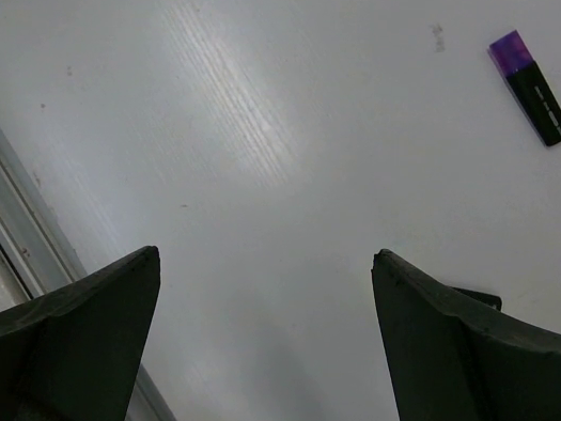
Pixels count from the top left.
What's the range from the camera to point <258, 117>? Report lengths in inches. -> I'd estimate 15 in.
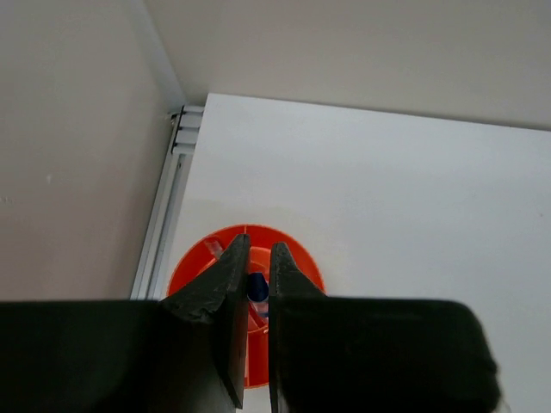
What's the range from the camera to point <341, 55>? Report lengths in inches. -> I'd estimate 17 in.
